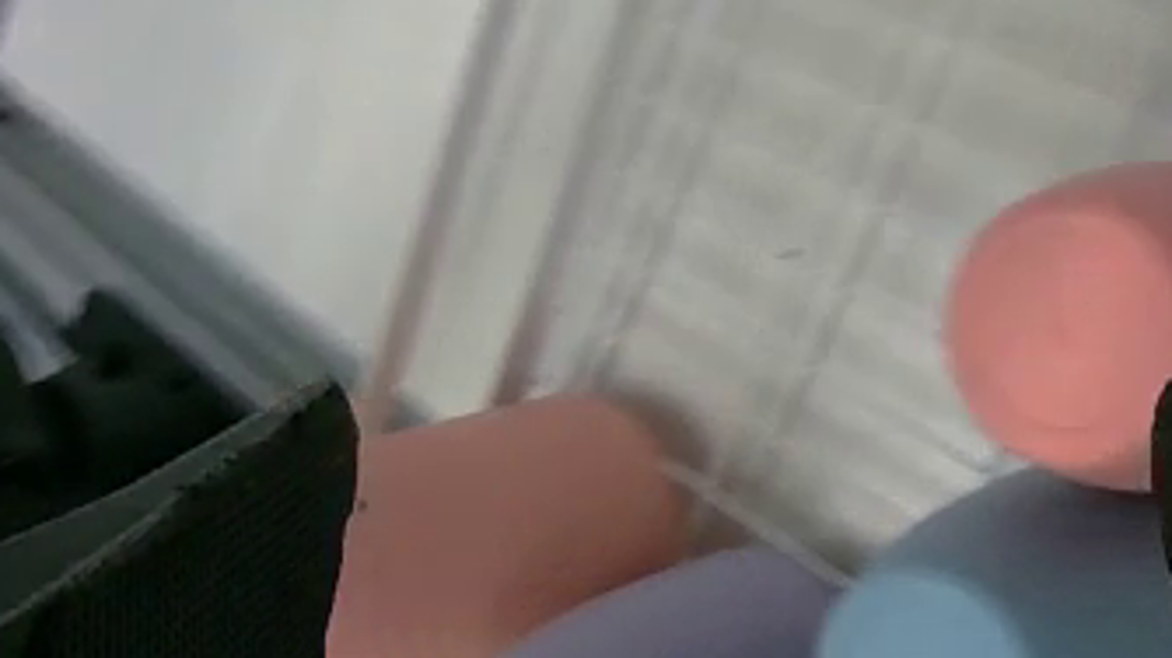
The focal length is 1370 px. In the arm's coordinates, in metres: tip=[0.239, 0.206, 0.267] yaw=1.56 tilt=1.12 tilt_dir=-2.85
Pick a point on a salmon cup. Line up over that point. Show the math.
Salmon cup: pixel (1159, 306)
Going straight down, the gripper lands at: (1095, 425)
Gap right in the picture ≈ 0.013 m
Gap up in the picture ≈ 0.021 m
Picture right, in the arm's axes = (cos(yaw), sin(yaw)) = (cos(1.56), sin(1.56)) = (0.011, 1.000)
Picture up, in the arm's axes = (-sin(yaw), cos(yaw)) = (-1.000, 0.011)
Move = gap right · picture right + gap up · picture up = 0.013 · (0.011, 1.000) + 0.021 · (-1.000, 0.011) = (-0.021, 0.013) m
Goal = tip + move = (0.239, 0.206) + (-0.021, 0.013) = (0.218, 0.219) m
Distance to move = √((-0.021)² + 0.013²) = 0.025 m
Already lined up (within 0.02 m)? 0.025 ≥ 0.02, so no
